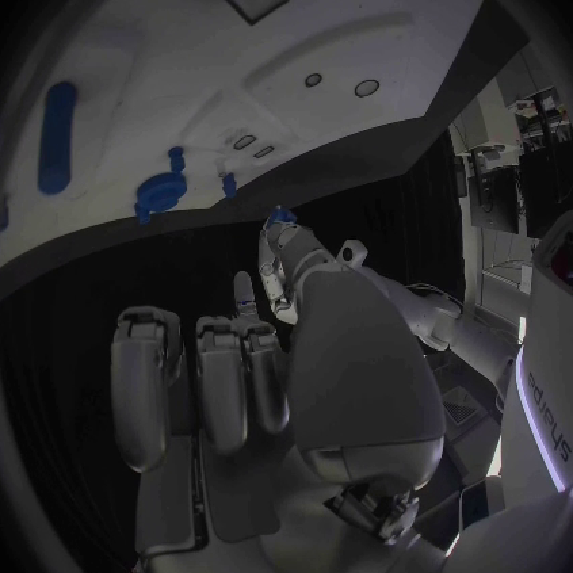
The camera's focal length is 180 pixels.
Query: Who's farther from the camera here, the spot at pixel column 320, row 165 or the spot at pixel column 390, row 122?
Result: spot at pixel column 320, row 165
Query: Does the gap between the lens and the spot at pixel column 205, row 193 exceed 500mm? Return a boolean.
Result: false
Query: Estimate depth: the spot at pixel column 163, row 136. [millimetres] Roughly is fine.
Result: 110
Query: Depth estimate for the spot at pixel column 198, row 152, please. [millimetres] Roughly is fine.
Result: 156
Query: The spot at pixel column 161, row 170 from the spot at pixel column 163, row 136, distance in millimetres? Roughly is fine.
Result: 51
